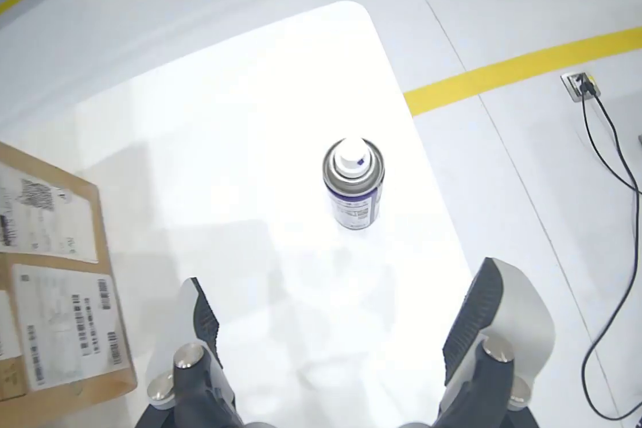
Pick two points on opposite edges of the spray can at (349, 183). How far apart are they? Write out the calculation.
Real size ≈ 4.0 cm
Edge pixels: (324, 183), (382, 183)
Apparent size = 382 - 324 = 58 px
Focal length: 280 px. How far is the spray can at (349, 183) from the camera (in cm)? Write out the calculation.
Depth = focal length * real size / apparent size = 280 * 4.0 / 58 = 19.3 cm
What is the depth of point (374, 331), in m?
0.26
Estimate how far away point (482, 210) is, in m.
0.88
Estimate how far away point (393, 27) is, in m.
1.05
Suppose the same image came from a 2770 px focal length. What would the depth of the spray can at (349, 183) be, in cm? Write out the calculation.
Depth = focal length * real size / apparent size = 2770 * 4.0 / 58 = 191.0 cm
